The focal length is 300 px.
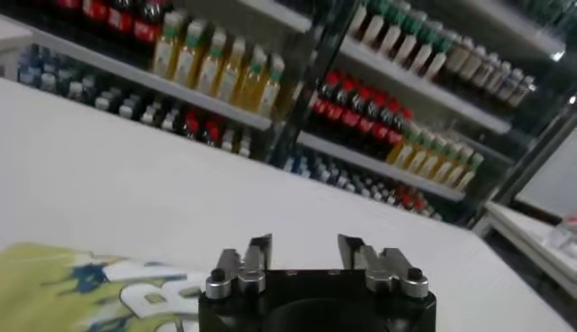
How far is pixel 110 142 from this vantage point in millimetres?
430

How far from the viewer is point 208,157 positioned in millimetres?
517

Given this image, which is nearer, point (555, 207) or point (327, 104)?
point (327, 104)

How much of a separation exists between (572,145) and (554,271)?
1.889m

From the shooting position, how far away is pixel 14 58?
658 mm

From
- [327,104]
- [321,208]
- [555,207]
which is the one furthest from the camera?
[555,207]

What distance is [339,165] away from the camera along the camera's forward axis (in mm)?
1434

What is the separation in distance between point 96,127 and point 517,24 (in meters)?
1.358

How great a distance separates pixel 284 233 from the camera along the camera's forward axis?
0.438 metres

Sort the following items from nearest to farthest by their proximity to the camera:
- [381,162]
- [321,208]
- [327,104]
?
[321,208] < [327,104] < [381,162]

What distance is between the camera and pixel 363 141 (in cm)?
119.8

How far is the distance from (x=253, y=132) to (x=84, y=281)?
1.044m

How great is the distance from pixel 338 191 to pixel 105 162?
428 millimetres

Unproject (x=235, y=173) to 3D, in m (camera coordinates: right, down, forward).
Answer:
(-0.092, 0.005, 0.516)

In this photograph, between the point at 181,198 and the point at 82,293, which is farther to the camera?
the point at 181,198

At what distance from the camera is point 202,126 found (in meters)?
1.127

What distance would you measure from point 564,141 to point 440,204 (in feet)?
5.080

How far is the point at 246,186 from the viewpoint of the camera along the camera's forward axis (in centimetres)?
49.8

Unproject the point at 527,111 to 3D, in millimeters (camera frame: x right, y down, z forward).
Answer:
(1000, -247, 1230)

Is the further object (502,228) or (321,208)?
(502,228)

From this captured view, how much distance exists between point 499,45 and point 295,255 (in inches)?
59.67

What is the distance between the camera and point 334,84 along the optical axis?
1.058 metres

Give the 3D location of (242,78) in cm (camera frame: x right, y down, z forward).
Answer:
(-15.9, -31.6, 101.6)
